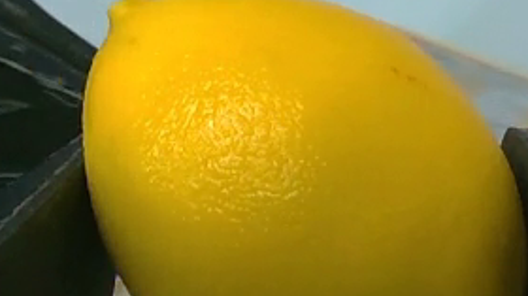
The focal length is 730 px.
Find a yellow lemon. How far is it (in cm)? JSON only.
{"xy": [306, 191], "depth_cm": 11.3}
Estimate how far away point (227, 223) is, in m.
0.11
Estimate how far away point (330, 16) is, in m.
0.13
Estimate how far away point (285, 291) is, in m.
0.11
